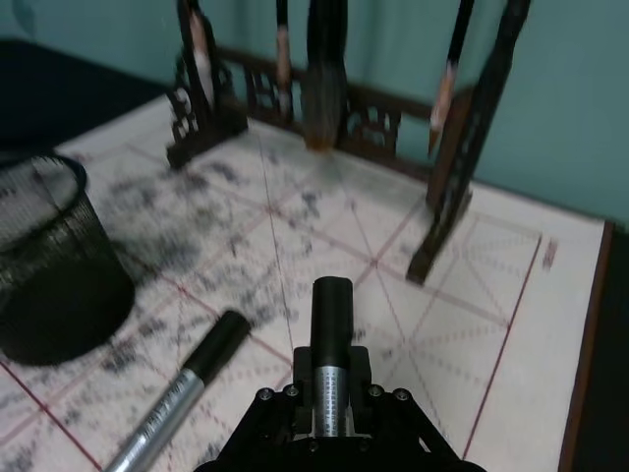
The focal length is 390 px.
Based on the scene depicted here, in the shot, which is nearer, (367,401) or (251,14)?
(367,401)

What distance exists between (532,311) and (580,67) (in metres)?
0.185

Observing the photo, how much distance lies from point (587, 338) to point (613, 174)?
16.6 cm

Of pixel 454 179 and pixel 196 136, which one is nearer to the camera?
pixel 454 179

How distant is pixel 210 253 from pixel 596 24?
12.00 inches

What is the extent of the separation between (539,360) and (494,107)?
0.143 metres

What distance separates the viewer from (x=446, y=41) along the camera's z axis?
0.315 m

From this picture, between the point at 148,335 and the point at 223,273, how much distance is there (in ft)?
0.192

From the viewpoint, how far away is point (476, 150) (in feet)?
0.758

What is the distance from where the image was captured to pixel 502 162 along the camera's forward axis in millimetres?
351

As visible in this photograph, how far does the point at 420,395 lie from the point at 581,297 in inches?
4.95

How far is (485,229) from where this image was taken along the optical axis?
11.03 inches

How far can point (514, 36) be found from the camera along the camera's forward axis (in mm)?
190

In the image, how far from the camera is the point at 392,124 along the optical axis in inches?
10.37

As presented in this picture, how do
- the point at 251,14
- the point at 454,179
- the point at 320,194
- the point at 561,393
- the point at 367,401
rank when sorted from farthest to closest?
1. the point at 251,14
2. the point at 320,194
3. the point at 454,179
4. the point at 561,393
5. the point at 367,401

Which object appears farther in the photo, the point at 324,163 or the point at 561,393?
the point at 324,163

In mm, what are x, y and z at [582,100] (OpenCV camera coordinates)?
(204, -102, 290)

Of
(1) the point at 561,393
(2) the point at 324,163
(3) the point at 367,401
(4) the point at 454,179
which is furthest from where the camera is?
(2) the point at 324,163

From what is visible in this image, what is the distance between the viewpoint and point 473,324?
0.749ft

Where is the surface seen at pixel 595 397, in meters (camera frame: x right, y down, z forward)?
(0.145, 0.083, 0.197)

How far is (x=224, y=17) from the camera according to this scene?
40.9 cm

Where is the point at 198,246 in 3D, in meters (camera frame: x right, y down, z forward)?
(-0.080, 0.007, 0.273)

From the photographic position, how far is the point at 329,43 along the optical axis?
0.770 feet
